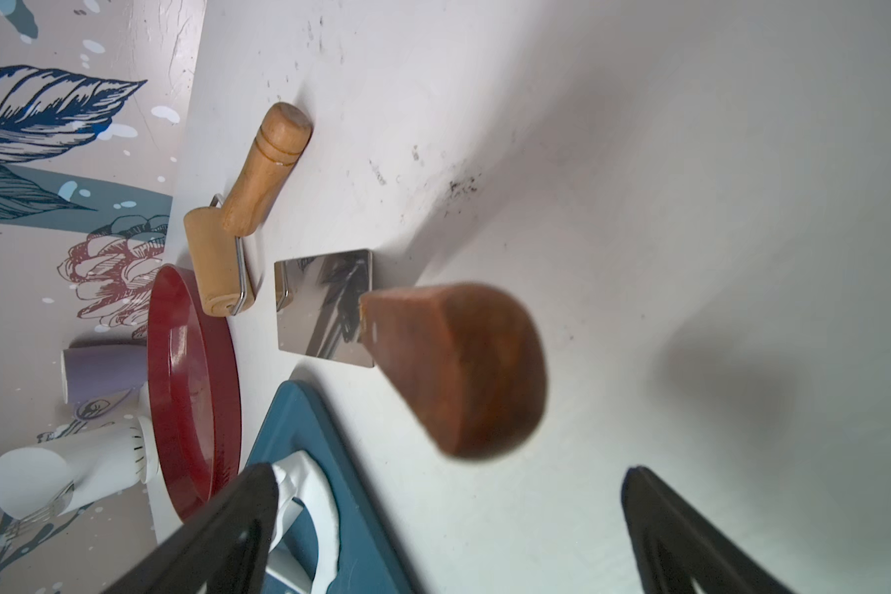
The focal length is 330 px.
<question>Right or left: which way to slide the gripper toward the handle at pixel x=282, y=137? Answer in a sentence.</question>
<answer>Pretty sure it's left.</answer>
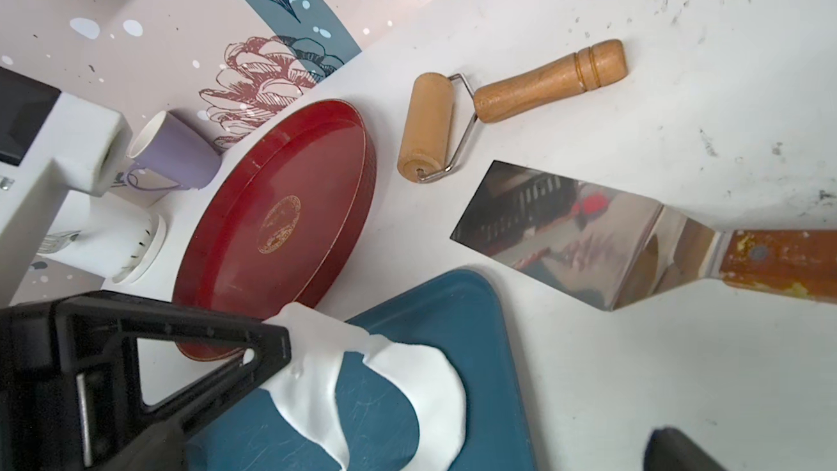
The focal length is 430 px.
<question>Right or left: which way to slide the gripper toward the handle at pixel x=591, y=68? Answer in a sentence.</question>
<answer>Pretty sure it's right.</answer>
